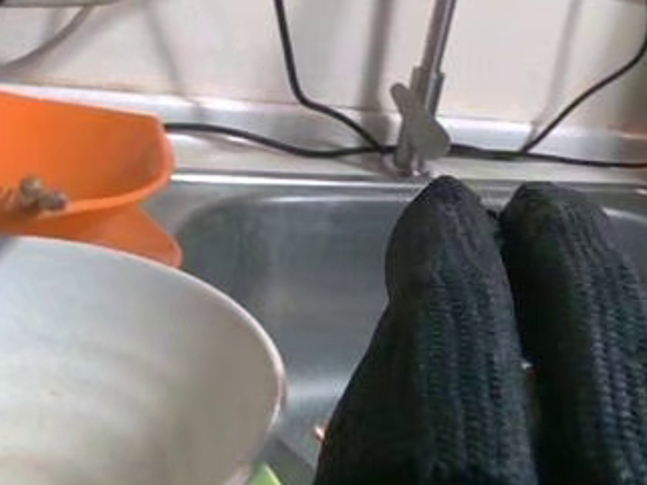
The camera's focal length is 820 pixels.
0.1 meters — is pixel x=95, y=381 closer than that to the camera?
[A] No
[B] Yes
A
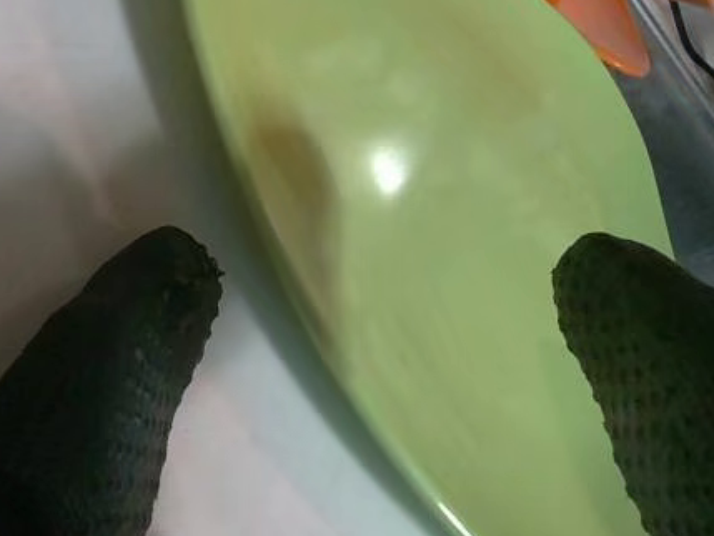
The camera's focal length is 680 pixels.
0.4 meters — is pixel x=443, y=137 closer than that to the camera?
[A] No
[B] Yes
B
